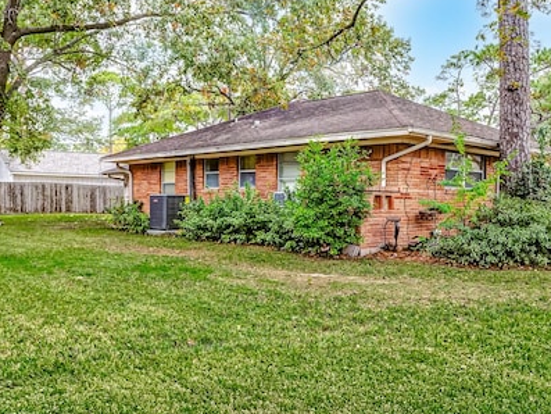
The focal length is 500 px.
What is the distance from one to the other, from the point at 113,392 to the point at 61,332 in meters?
1.40

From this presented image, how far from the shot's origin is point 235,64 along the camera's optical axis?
1459 cm

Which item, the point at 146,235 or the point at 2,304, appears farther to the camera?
the point at 146,235

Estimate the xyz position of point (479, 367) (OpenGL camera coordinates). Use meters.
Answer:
(1.37, -1.08, -3.19)

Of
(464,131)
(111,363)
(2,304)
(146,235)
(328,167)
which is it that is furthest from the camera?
(146,235)

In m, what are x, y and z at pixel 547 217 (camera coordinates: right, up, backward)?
(4.66, -0.18, -8.05)

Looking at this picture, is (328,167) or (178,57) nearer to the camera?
(328,167)

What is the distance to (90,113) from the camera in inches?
1799

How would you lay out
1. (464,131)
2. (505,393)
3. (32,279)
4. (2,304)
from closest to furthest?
(505,393) → (2,304) → (32,279) → (464,131)

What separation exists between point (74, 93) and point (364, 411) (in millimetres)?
25595

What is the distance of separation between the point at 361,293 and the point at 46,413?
3.46 m

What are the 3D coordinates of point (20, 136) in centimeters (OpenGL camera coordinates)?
(-782, 216, -1641)

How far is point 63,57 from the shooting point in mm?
18028

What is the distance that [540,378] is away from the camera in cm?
298

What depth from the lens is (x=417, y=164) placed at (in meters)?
9.64

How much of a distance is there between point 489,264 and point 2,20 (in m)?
16.0

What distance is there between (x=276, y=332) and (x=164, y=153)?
11.3 m

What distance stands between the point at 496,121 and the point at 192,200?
15.4 metres

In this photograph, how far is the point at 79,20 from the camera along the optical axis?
15180 millimetres

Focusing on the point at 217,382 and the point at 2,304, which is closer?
the point at 217,382

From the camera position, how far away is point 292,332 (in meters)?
4.10

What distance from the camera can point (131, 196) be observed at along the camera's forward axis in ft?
56.7

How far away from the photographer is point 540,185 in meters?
9.56
